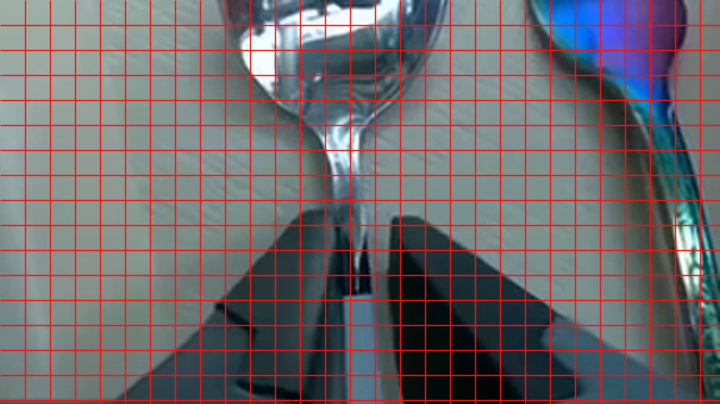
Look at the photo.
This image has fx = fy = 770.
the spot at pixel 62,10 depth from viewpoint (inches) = 4.3
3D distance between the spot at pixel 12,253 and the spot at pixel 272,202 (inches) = 1.4
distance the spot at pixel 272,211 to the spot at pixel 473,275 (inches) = 1.4
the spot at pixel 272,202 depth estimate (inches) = 4.4
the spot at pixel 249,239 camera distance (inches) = 4.3
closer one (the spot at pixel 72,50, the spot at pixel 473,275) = spot at pixel 473,275
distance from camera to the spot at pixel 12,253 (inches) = 4.0
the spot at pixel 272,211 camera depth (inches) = 4.4
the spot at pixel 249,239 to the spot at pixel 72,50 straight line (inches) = 1.5
